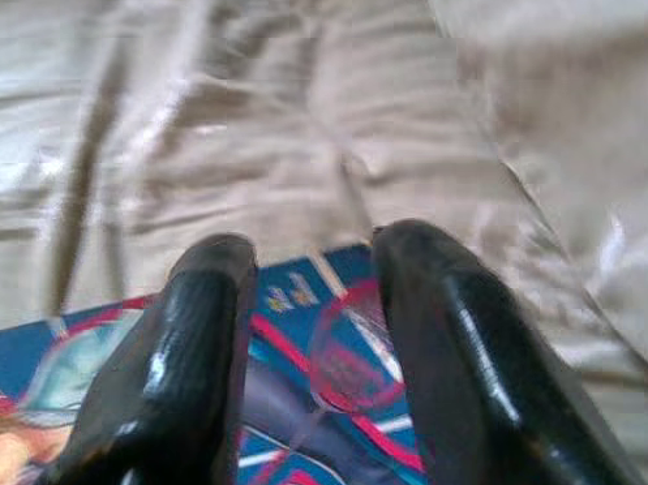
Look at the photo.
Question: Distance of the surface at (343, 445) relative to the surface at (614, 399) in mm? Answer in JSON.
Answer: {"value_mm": 100}

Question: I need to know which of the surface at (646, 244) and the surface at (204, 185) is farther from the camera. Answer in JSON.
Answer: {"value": "surface at (204, 185)"}

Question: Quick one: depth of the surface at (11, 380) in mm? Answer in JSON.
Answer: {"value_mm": 220}

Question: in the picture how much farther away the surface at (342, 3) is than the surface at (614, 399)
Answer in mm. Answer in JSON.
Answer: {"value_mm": 178}

